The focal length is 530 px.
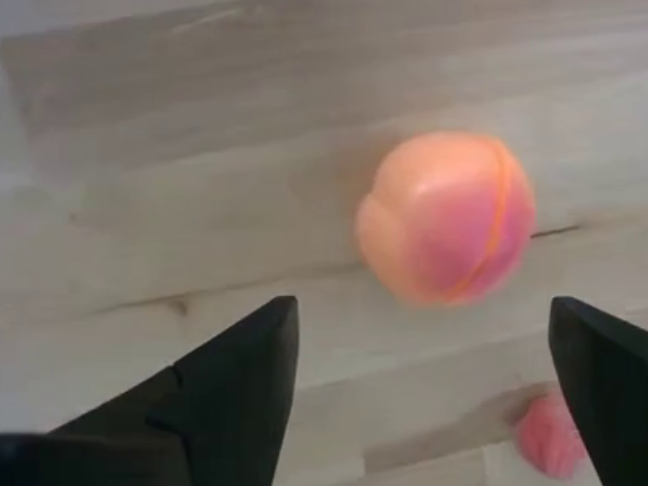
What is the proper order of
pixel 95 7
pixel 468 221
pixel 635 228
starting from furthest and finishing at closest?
pixel 635 228
pixel 95 7
pixel 468 221

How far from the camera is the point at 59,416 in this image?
0.198 meters

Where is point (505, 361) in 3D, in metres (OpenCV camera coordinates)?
(0.070, 0.046, 0.198)

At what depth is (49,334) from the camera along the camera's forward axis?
190mm

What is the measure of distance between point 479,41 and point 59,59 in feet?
0.426

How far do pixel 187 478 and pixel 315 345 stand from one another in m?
0.136

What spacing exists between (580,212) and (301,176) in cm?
10.1

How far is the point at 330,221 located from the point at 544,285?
8.3 centimetres

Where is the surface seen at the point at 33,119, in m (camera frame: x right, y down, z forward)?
(-0.088, -0.038, 0.171)

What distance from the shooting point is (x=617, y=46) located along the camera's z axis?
168 mm

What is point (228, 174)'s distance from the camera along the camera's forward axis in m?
0.177

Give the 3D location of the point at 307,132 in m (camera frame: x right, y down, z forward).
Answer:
(-0.005, -0.036, 0.174)

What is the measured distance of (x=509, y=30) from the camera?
0.166 metres

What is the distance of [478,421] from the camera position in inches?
8.04

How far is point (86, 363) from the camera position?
19.3 cm

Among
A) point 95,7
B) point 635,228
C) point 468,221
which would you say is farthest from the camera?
point 635,228

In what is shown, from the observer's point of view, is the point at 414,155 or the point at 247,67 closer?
the point at 414,155

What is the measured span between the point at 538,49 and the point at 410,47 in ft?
0.143

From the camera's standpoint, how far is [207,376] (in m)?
0.073

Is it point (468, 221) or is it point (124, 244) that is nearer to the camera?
point (468, 221)

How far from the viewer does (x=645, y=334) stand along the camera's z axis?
0.271 ft

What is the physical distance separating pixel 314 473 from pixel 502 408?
0.077 metres

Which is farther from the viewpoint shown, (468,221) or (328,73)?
(328,73)
